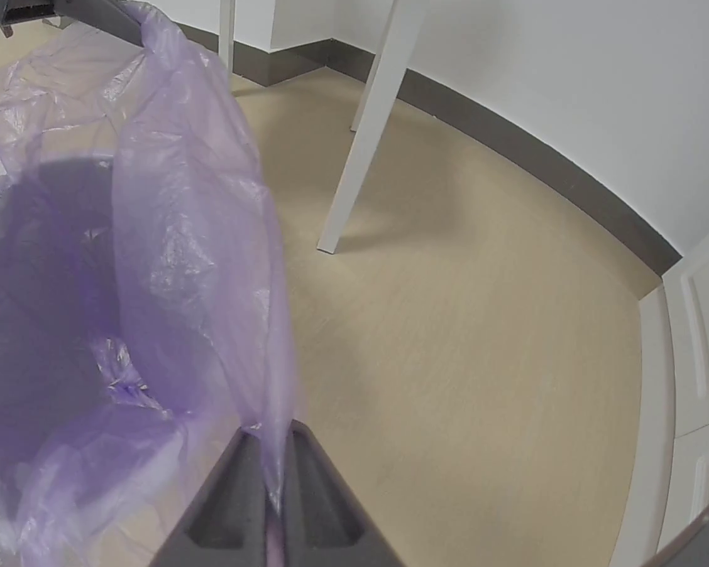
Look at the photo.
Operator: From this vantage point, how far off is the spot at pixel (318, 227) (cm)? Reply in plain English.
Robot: Along the camera's viewing axis, the spot at pixel (318, 227) is 50.2 cm out.
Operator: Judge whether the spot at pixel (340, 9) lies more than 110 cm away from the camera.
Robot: no
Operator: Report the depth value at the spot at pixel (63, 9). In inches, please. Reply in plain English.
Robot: The spot at pixel (63, 9) appears at a camera distance of 4.1 in.
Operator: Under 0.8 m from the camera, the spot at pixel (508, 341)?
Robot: yes
